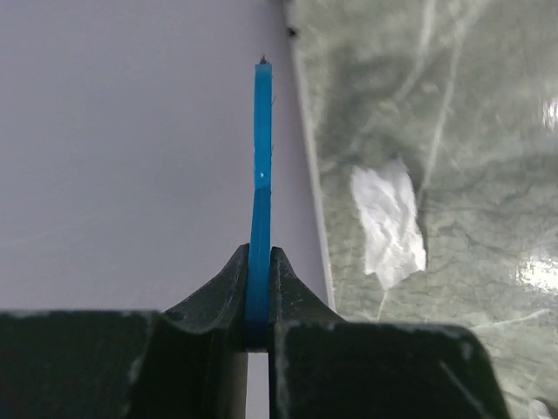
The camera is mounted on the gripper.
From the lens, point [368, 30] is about 21.6 centimeters away.
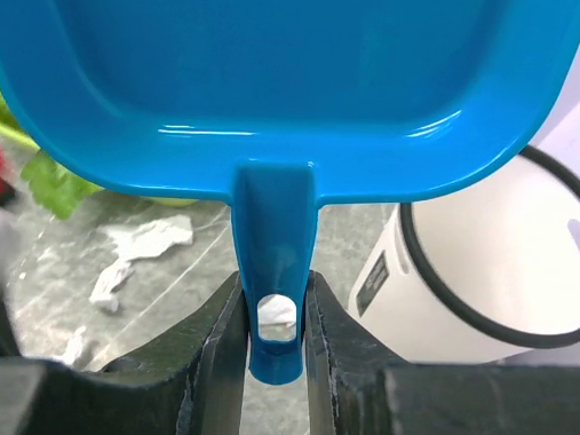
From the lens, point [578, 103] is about 65.1 centimeters away.
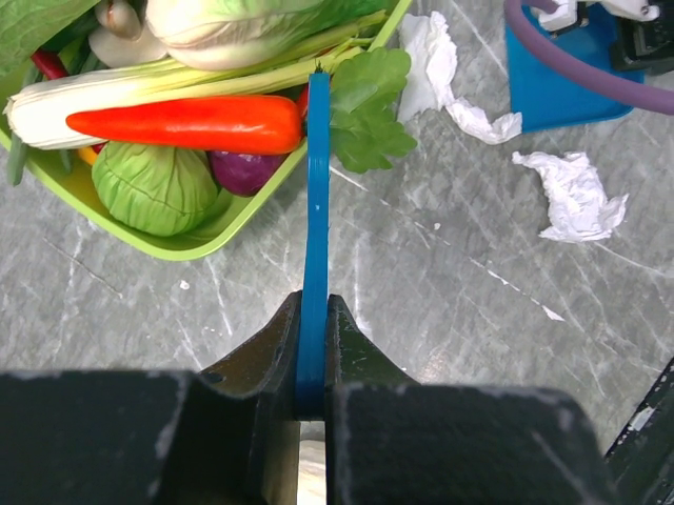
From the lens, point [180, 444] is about 3.3 centimeters away.
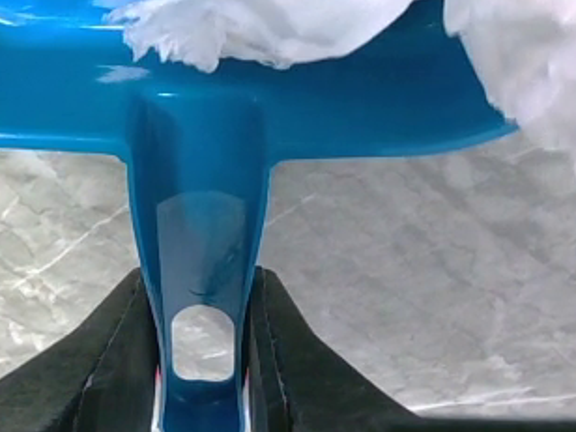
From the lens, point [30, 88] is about 10.7 centimeters away.
